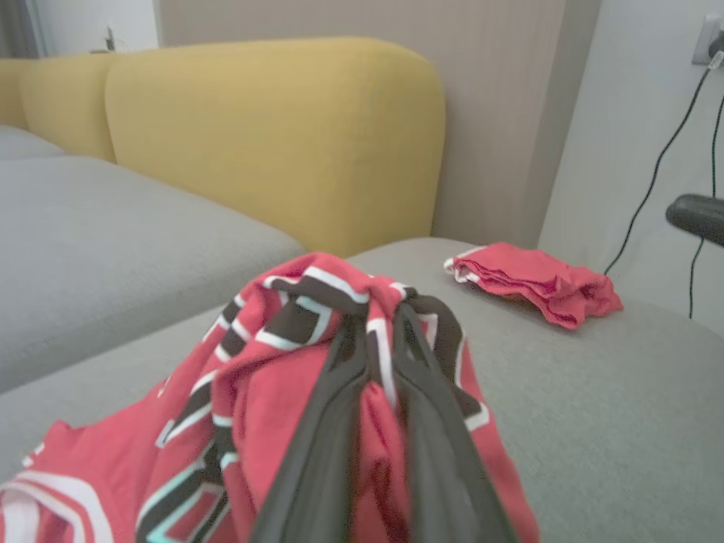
The surface at (556,199) appears at a camera distance of 893 millimeters.
Along the camera's viewing axis, the surface at (82,376) is 294 millimeters out.
The surface at (532,89) and the surface at (630,265) sit about 472 millimeters from each other.
